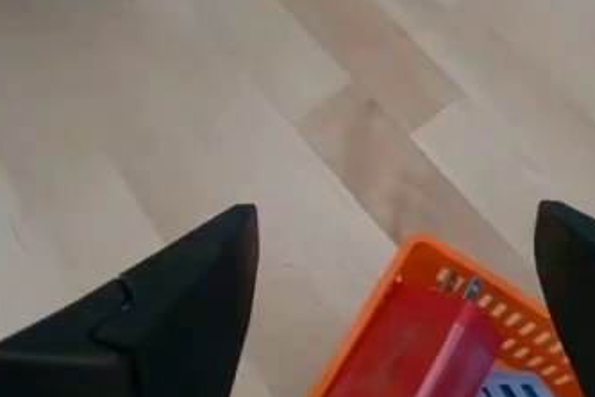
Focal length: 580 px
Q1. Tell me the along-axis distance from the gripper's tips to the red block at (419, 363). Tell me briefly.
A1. 2.7 inches ahead.

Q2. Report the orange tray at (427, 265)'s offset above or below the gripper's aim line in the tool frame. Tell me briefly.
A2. You'd move 3.5 inches down.

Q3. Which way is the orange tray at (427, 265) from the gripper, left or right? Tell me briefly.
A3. I'd say right.

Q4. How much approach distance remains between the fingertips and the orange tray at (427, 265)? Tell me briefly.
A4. 4.8 inches from the fingertips.

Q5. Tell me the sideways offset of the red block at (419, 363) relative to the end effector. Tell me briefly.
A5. Just about 0.6 inches to the right.

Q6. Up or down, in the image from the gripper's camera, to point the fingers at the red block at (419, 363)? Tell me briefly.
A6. In the picture, down.

